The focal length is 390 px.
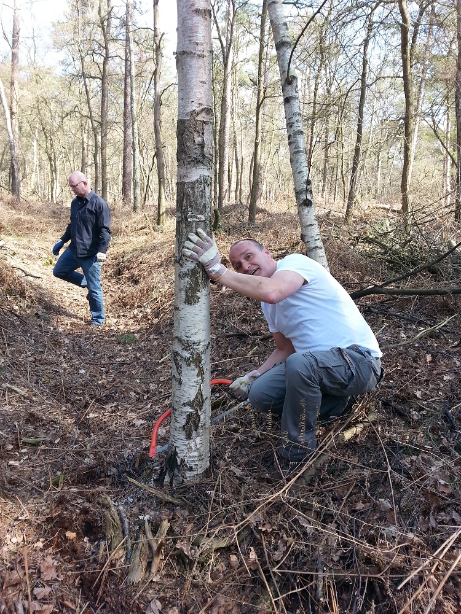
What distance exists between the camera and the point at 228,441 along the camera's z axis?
2.92m

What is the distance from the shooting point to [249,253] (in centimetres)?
266

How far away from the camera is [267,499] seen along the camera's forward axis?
2.20 metres

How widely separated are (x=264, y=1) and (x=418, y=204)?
5.45 metres

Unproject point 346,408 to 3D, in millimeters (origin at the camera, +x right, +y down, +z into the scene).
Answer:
(849, 741, 2875)

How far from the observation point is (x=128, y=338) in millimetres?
5477

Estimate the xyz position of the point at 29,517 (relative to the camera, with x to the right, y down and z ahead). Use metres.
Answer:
(-1.13, 1.19, 2.22)

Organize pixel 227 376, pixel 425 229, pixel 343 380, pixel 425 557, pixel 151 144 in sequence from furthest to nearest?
pixel 151 144 → pixel 425 229 → pixel 227 376 → pixel 343 380 → pixel 425 557

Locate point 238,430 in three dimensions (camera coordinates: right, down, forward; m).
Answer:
(0.06, 0.96, 3.04)

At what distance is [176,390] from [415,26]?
8.02 m

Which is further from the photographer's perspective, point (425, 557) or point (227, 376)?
point (227, 376)

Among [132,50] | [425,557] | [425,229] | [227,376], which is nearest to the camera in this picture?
[425,557]

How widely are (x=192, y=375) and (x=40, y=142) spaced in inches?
1213

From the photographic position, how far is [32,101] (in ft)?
68.6

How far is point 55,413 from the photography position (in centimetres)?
332

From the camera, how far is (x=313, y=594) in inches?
73.7

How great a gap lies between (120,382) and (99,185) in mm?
35756

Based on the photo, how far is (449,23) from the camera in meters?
6.89

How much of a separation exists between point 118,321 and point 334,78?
15.9 feet

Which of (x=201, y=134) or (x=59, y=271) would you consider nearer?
(x=201, y=134)

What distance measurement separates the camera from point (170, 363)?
4.55 metres

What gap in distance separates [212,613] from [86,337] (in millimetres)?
4047

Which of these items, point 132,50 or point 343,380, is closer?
point 343,380
